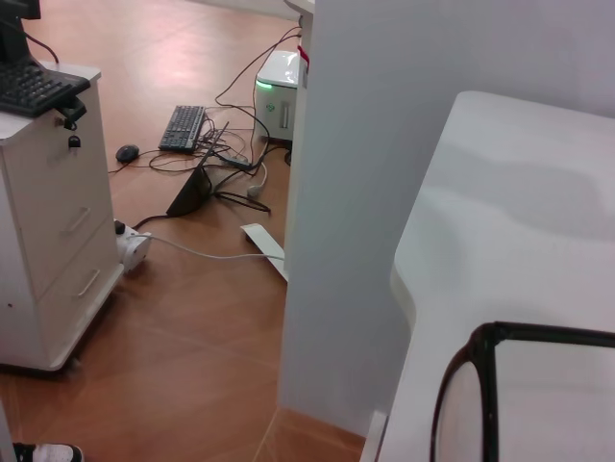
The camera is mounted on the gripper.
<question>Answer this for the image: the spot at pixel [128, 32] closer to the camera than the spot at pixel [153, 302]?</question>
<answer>No.</answer>
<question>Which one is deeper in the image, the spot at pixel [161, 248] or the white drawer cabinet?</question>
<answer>The spot at pixel [161, 248] is further away.</answer>
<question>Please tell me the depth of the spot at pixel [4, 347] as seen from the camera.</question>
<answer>Approximately 1.27 metres.</answer>
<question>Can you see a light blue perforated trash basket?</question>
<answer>No.</answer>
